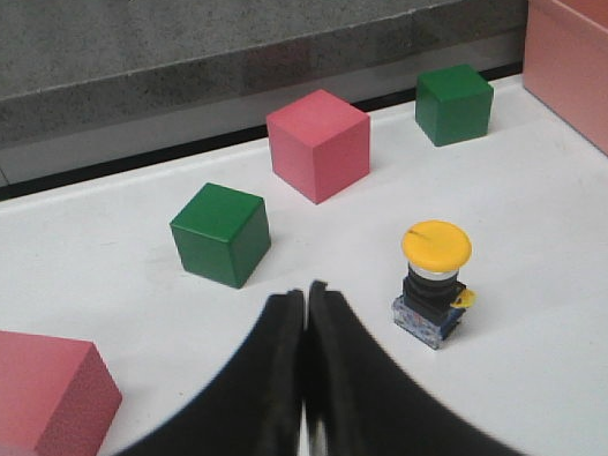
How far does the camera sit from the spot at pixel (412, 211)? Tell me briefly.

Maybe 0.45 metres.

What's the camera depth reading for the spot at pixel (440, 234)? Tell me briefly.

Roughly 0.32 metres.

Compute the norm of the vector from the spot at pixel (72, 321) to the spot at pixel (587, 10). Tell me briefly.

About 0.51 metres apart.

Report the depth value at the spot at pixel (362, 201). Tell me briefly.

Looks like 0.46 metres.

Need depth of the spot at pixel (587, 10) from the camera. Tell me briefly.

Estimated at 0.51 metres.

